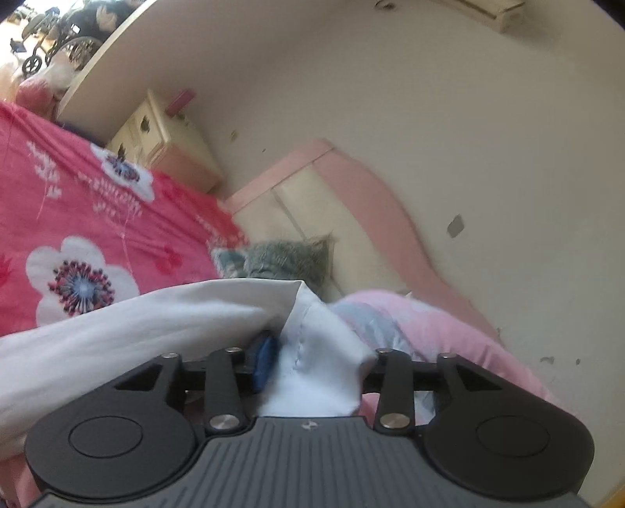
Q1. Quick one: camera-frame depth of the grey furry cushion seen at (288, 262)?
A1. ~81.9 cm

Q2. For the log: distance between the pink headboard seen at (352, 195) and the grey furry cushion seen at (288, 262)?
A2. ~32.3 cm

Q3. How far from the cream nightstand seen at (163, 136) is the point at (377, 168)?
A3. ~80.2 cm

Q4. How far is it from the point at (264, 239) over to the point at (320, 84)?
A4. ~72.2 cm

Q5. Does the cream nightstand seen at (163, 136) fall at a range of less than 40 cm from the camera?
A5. No

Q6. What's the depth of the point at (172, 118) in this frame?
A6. ~103.4 cm

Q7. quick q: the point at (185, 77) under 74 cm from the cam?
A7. No

